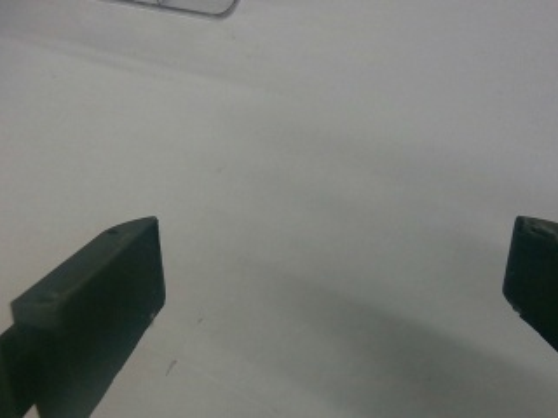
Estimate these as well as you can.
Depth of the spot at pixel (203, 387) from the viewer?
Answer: 13.5 cm
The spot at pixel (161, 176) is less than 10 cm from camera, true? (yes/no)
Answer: no
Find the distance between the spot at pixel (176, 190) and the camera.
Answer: 17.0 cm
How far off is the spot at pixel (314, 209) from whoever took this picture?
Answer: 15.4 cm
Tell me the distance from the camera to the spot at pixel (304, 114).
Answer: 17.3 cm
